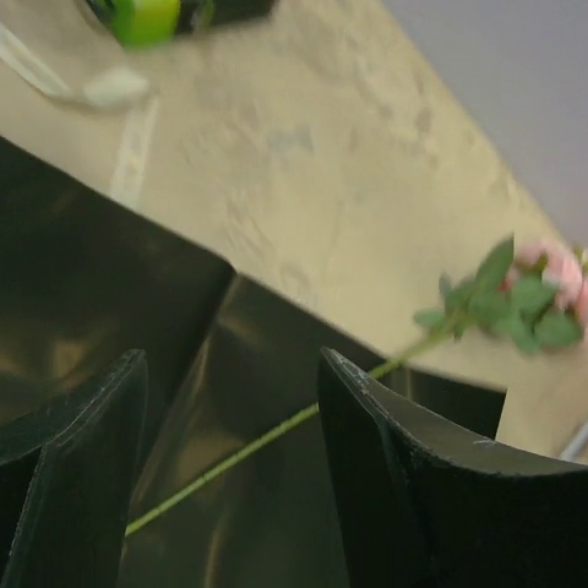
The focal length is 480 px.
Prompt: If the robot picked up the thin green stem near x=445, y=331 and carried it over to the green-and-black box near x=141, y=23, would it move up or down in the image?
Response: Up.

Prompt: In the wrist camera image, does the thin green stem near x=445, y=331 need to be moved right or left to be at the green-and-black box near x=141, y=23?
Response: Left.

